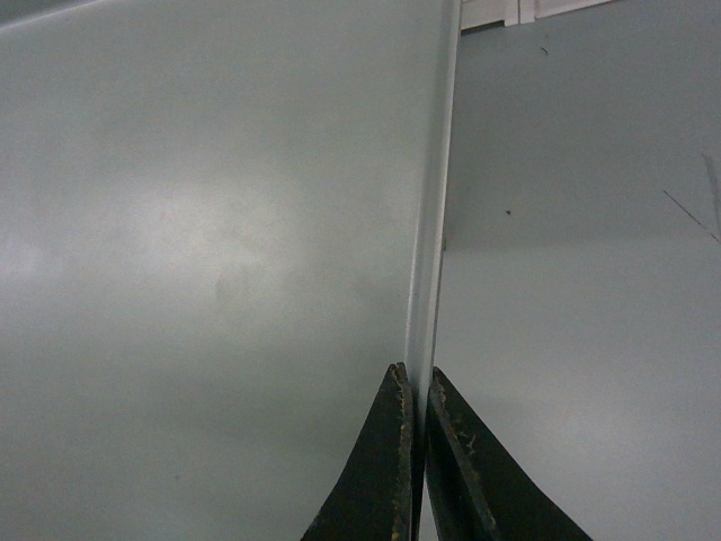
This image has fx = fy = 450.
Relative to the camera, is pixel (390, 400) nearer than pixel (143, 173)?
Yes.
What's the camera depth reading for pixel (425, 464)? (Unit: mm)
90 millimetres.
Say how much deeper pixel (604, 409) sits than the tray near (203, 225). (Unit: mm)
740 millimetres.
Give me the depth of pixel (119, 234). (Unit: mm)
143 millimetres.
For this image, determine the depth of pixel (134, 231). (Unit: mm)
141 millimetres.
How far from the camera would you say pixel (210, 304) is? (Unit: mm)
126 millimetres.
Calculate the distance from the tray near (203, 225) to pixel (425, 464). (Unit: mm)
91 millimetres.
Determine the distance from pixel (143, 173) to pixel (134, 231). (Unit: mm)
20 millimetres.
